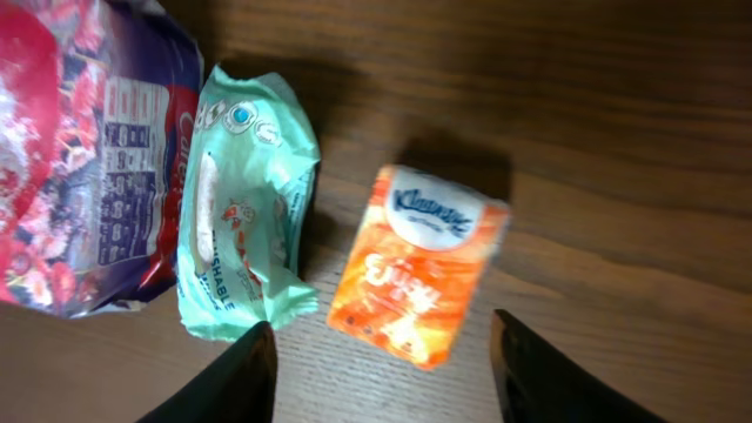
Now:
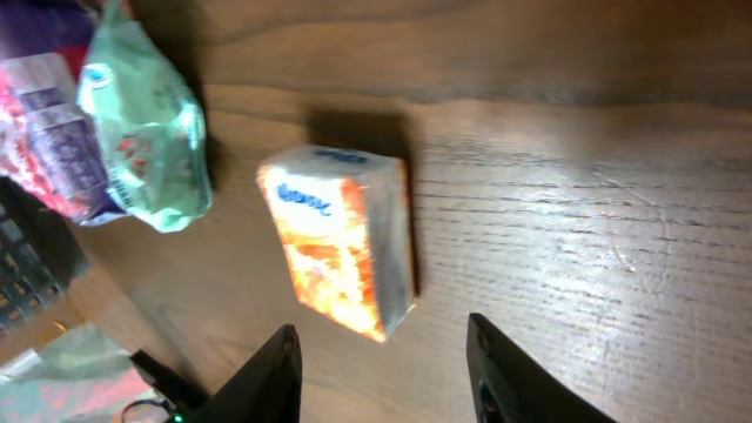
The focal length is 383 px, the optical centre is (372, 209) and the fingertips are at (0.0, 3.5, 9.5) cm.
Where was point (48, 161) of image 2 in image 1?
[86, 216]
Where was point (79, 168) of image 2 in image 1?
[118, 234]
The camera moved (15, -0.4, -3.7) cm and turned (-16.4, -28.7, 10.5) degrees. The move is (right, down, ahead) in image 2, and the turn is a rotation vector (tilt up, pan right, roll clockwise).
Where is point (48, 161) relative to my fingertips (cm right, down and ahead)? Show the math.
Match in image 1: (86, 216)
Lens distortion: small
Corrected for the turn = (86, 216) rotated by (16.4, 28.7, -10.5) degrees = (311, 140)
Shift in x = 311 - 48 = 263 px
Pixels from centre = 311 - 372 = -61 px
Depth = (focal length × move right - pixels from centre × move ahead) / shift = (383 × 15 - (-61) × (-3.7)) / 263 = (5745 - 225.7) / 263 = 5519.3 / 263 = 21.0 cm
Right of the camera ≈ -18.0 cm
Down from the camera ≈ -2.7 cm
From the fingertips = (right, down, depth) - fingertips = (-18.0, -2.7, 21.0) - (0.0, 3.5, 9.5) = (-18.0, -6.2, 11.5) cm
Between the fingers? no
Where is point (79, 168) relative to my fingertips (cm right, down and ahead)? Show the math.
Match in image 1: (118, 234)
Lens distortion: small
Corrected for the turn = (118, 234) rotated by (16.4, 28.7, -10.5) degrees = (336, 149)
Shift in x = 336 - 79 = 257 px
Pixels from centre = 336 - 372 = -36 px
Depth = (focal length × move right - pixels from centre × move ahead) / shift = (383 × 15 - (-36) × (-3.7)) / 257 = (5745 - 133.2) / 257 = 5611.8 / 257 = 21.8 cm
Right of the camera ≈ -16.9 cm
Down from the camera ≈ -2.4 cm
From the fingertips = (right, down, depth) - fingertips = (-16.9, -2.4, 21.8) - (0.0, 3.5, 9.5) = (-16.9, -5.9, 12.3) cm
Between the fingers? no
